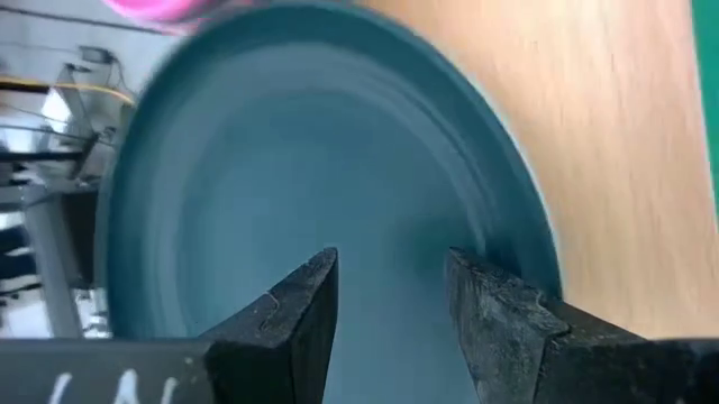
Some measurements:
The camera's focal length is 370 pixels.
Input: Am I, at my fingertips, closer than 0.024 metres to the teal plate seen at 315,146? Return JSON.
Output: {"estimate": false}
